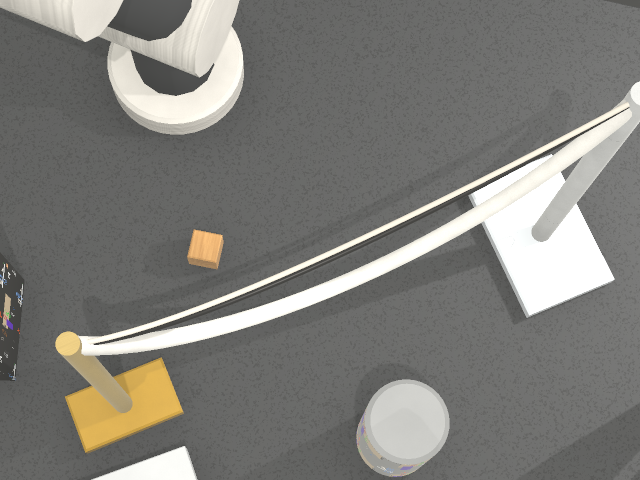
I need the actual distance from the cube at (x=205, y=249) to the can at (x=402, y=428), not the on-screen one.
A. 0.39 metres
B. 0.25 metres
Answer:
B
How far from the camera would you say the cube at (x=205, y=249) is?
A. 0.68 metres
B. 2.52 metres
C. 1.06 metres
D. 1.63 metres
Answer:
C
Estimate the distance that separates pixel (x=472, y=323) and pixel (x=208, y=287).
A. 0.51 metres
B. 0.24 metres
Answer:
B
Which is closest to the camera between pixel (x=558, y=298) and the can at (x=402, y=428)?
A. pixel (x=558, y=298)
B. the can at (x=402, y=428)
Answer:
B
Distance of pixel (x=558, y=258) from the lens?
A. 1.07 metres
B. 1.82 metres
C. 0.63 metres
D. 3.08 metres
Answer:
A
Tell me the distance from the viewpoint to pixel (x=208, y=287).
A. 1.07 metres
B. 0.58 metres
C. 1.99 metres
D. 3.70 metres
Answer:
A
